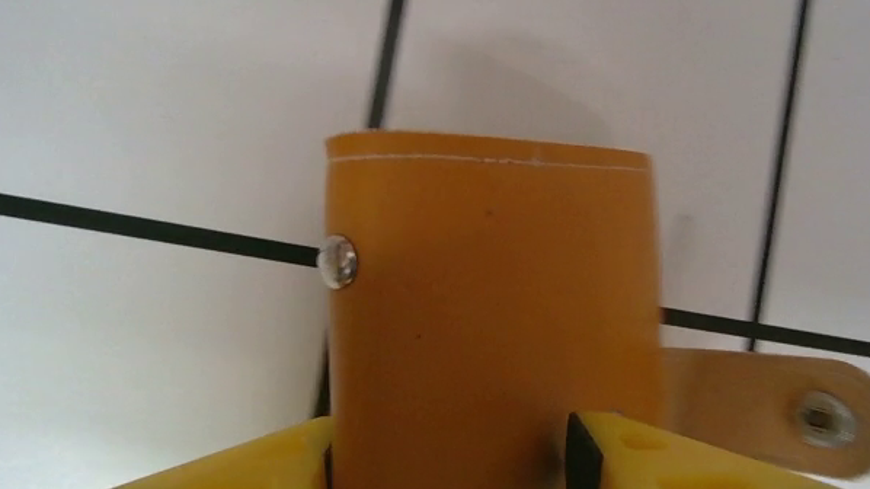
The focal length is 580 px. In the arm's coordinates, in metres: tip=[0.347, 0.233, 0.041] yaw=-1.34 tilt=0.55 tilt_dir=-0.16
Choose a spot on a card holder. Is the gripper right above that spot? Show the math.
Card holder: pixel (492, 357)
Spot straight below the gripper: (461, 445)
Offset right in the image ~ 0.005 m
Offset up in the image ~ 0.015 m
Image right, in the arm's axes = (cos(yaw), sin(yaw)) = (cos(-1.34), sin(-1.34)) = (0.229, -0.973)
Image up, in the arm's axes = (-sin(yaw), cos(yaw)) = (0.973, 0.229)
Move = offset right * image right + offset up * image up = 0.005 * (0.229, -0.973) + 0.015 * (0.973, 0.229) = (0.016, -0.001) m
New position = tip + move = (0.347, 0.233) + (0.016, -0.001) = (0.363, 0.232) m
Distance to move = sqrt(0.016**2 + (-0.001)**2) = 0.016 m
Lined up (within 0.02 m)? 0.016 < 0.02, so yes
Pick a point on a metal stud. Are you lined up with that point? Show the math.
Metal stud: pixel (339, 261)
Spot straight below the gripper: (461, 445)
Offset right in the image ~ -0.019 m
Offset up in the image ~ 0.030 m
Image right, in the arm's axes = (cos(yaw), sin(yaw)) = (cos(-1.34), sin(-1.34)) = (0.229, -0.973)
Image up, in the arm's axes = (-sin(yaw), cos(yaw)) = (0.973, 0.229)
Move = offset right * image right + offset up * image up = -0.019 * (0.229, -0.973) + 0.030 * (0.973, 0.229) = (0.025, 0.025) m
New position = tip + move = (0.347, 0.233) + (0.025, 0.025) = (0.372, 0.258) m
Distance to move = sqrt(0.025**2 + 0.025**2) = 0.035 m
Lined up (within 0.02 m)? 0.035 >= 0.02, so no
